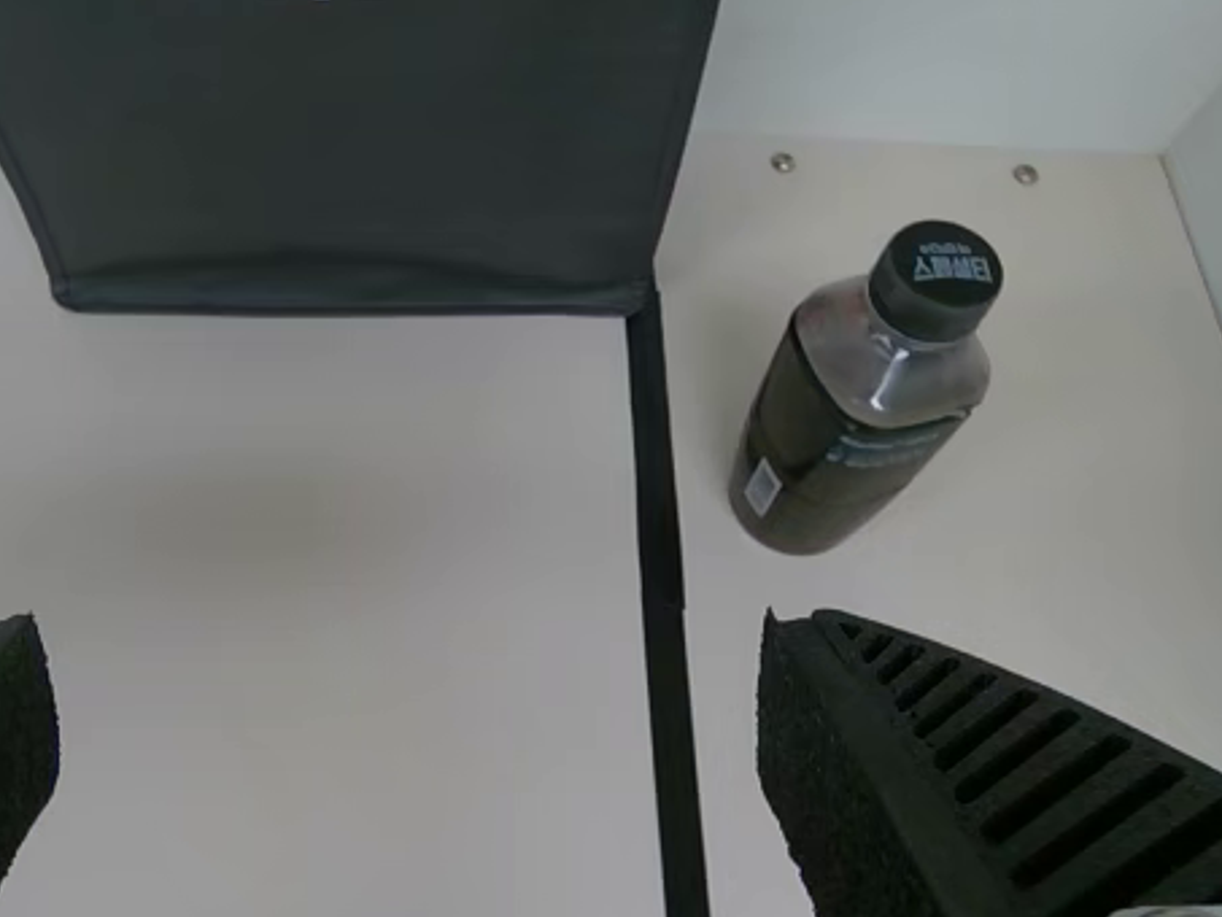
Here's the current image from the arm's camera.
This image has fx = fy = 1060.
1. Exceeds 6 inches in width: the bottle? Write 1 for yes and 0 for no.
0
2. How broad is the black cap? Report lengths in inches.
1.5 inches
